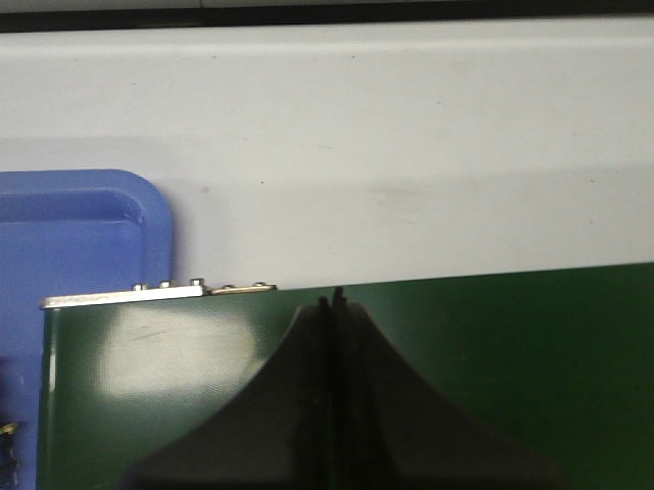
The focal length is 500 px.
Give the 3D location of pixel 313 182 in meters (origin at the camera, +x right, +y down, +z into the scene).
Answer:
(-0.010, -0.026, 0.327)

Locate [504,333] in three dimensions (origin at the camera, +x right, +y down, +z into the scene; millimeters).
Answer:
(88, 55, 250)

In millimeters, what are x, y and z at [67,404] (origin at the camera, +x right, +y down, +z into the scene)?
(-117, 82, 227)

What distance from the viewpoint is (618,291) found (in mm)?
259

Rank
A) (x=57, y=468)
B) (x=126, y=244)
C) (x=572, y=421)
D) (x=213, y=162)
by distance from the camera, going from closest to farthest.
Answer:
(x=57, y=468) → (x=572, y=421) → (x=126, y=244) → (x=213, y=162)

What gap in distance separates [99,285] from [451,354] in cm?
20.0

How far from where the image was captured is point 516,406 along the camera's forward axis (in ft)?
0.801

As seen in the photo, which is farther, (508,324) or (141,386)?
(508,324)

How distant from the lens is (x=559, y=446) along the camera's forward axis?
0.242m

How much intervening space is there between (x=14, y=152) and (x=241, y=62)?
0.504 feet

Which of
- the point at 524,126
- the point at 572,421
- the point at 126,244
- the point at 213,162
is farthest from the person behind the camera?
the point at 524,126

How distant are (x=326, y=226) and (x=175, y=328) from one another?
11.9cm

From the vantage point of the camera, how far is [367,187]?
1.078ft

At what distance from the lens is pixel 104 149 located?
31.9cm

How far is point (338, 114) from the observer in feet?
1.119

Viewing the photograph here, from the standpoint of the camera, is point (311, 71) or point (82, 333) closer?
point (82, 333)

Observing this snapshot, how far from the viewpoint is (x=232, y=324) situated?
239 millimetres

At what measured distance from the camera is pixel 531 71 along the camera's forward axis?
362mm

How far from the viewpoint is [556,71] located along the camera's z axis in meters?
0.363

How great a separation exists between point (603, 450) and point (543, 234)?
0.439ft

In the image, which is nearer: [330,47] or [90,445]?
[90,445]

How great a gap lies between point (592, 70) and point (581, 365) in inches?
8.83

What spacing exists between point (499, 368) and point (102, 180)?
0.235 metres
